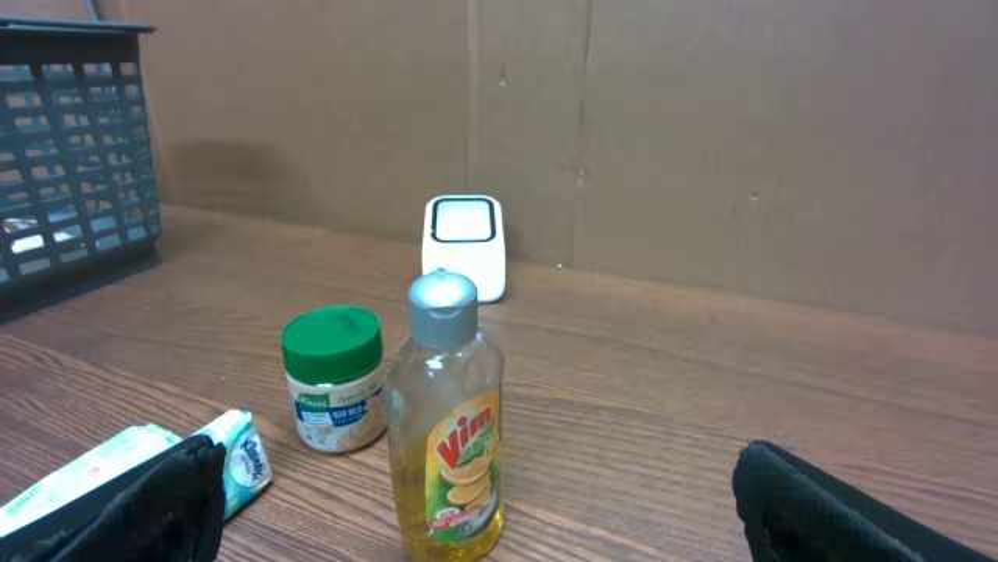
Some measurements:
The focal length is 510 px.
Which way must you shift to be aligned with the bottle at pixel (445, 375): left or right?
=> Pretty sure it's left.
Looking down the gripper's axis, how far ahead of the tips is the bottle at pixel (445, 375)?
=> Around 11.7 centimeters to go.
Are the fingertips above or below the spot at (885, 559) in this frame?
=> The fingertips appear above the spot at (885, 559) in the frame.
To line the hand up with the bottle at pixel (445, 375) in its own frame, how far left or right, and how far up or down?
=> Move the gripper 2.3 centimeters to the left and 6.3 centimeters down.
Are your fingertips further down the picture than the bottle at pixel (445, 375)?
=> Yes.
